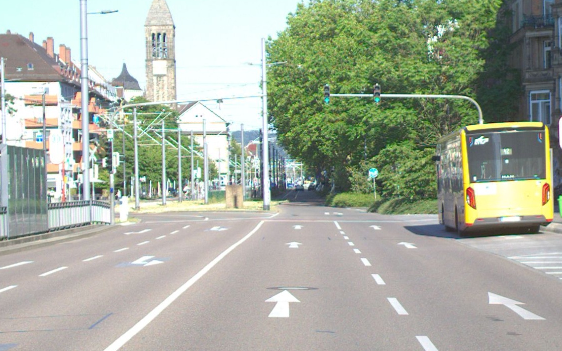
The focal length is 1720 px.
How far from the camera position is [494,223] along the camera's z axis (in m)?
48.7

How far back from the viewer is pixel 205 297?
23.6 meters

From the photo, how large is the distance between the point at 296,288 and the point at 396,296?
2316 millimetres

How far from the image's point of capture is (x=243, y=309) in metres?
21.6

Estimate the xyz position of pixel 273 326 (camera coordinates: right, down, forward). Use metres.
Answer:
(-0.09, 1.68, 19.12)

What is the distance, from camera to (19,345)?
57.4 feet

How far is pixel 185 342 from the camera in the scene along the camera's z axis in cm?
1719

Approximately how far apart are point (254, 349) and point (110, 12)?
5208cm

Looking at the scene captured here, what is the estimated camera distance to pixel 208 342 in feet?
56.5

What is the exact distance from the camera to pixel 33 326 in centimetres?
1995

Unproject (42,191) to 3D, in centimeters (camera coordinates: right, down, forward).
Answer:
(-727, 48, 5266)

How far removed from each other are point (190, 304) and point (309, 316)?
2.39 meters

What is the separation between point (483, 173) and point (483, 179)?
0.16m

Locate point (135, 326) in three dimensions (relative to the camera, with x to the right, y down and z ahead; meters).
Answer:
(-1.62, 1.68, 19.24)

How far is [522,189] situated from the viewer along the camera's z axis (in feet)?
160

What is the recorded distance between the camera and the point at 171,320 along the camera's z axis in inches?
781

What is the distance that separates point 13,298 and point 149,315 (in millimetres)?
5180
